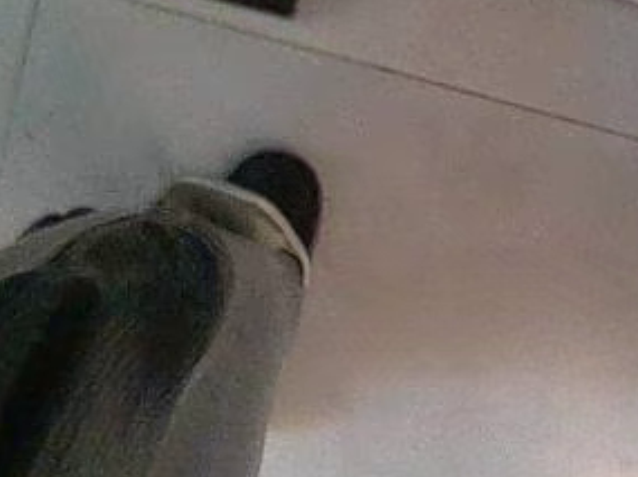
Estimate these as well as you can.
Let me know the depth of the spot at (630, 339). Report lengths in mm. 616
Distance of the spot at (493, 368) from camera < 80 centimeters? Yes.
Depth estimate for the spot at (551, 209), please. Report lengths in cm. 59.4
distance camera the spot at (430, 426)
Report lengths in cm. 62.2
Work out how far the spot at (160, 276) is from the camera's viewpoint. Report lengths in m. 0.090
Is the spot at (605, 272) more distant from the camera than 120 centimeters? No.
